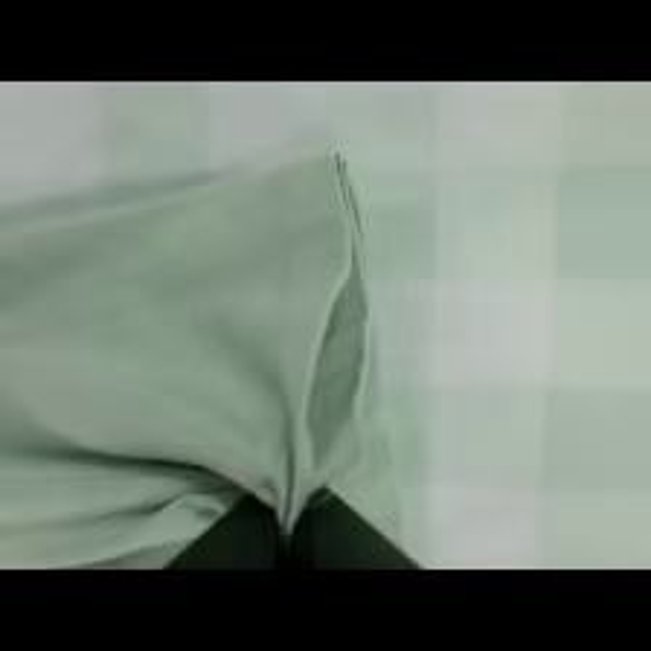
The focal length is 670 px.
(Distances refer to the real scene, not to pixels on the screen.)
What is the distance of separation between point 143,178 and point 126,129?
18 mm

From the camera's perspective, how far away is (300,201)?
0.228 meters

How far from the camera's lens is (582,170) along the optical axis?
224mm

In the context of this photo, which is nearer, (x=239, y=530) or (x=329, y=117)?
(x=239, y=530)

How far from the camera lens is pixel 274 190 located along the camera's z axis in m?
0.228

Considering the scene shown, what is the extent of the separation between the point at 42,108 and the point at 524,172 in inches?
6.73

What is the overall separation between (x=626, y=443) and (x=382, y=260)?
0.108m

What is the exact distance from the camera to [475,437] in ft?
0.797

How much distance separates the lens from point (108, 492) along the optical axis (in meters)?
0.242

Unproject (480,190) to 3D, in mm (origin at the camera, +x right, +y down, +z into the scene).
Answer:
(68, -59, 228)

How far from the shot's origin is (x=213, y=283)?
0.230 meters

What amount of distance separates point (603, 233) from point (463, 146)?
0.056 m

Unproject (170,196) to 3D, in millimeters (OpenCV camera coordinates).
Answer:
(-39, -58, 234)

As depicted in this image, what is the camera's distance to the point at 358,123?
0.229 m

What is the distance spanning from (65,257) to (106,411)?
5.6cm

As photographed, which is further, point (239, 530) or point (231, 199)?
point (231, 199)

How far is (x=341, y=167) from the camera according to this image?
228 millimetres

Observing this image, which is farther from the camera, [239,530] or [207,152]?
[207,152]

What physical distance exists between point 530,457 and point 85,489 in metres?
0.162

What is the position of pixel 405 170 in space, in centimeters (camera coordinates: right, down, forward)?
(4.3, -6.7, 23.0)

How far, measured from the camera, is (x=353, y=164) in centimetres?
23.0
